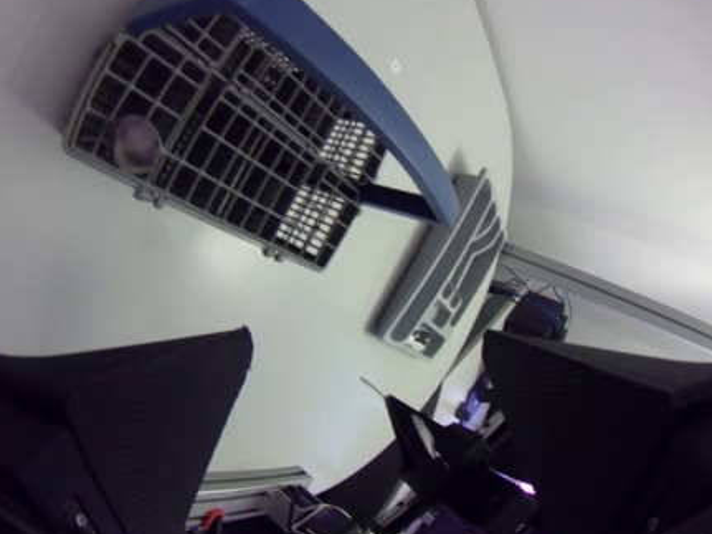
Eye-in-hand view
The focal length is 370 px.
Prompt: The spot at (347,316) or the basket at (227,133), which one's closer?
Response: basket at (227,133)

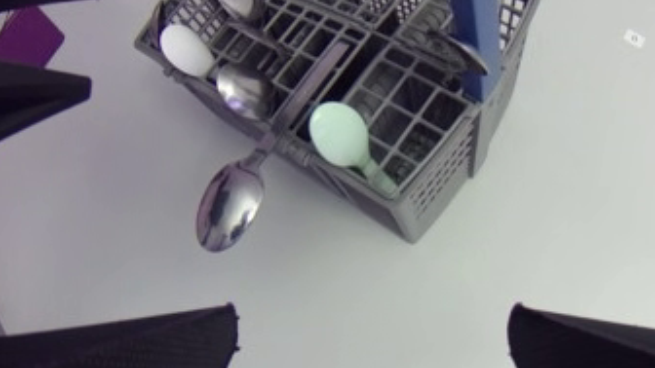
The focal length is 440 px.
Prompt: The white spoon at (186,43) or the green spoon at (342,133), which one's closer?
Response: green spoon

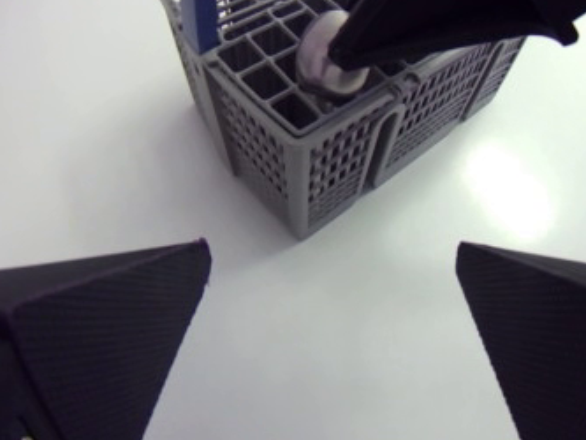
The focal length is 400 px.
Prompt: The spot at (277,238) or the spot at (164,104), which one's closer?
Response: spot at (277,238)

